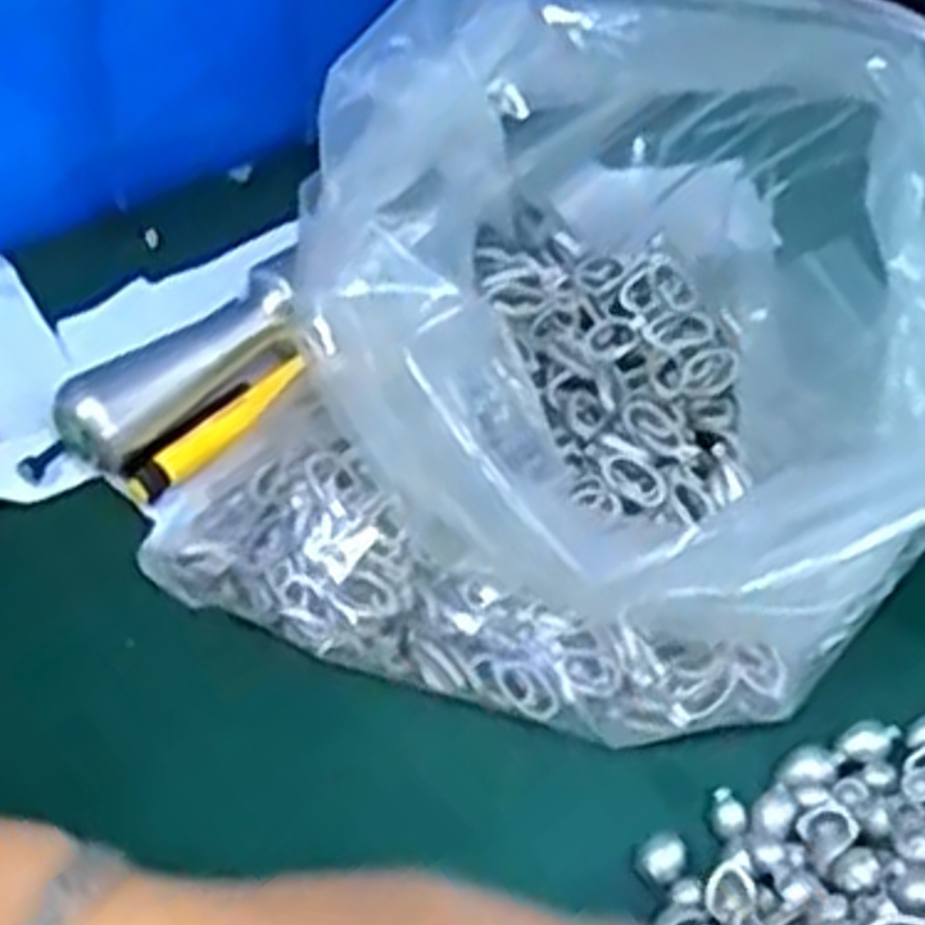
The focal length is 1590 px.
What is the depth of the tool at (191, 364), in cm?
37.6
